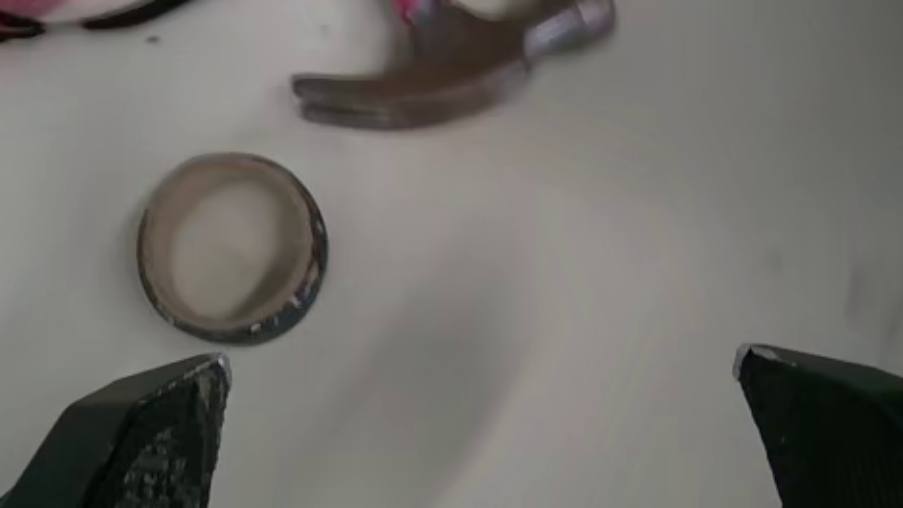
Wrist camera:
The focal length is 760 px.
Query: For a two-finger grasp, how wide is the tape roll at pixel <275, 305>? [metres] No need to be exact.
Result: The tape roll at pixel <275, 305>: about 0.04 metres.
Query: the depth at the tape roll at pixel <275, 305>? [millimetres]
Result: Somewhere near 156 millimetres.
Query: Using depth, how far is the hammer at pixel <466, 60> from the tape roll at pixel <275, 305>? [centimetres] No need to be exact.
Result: Roughly 7 centimetres in a straight line.
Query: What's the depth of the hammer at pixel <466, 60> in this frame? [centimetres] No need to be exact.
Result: About 17 centimetres from the camera.
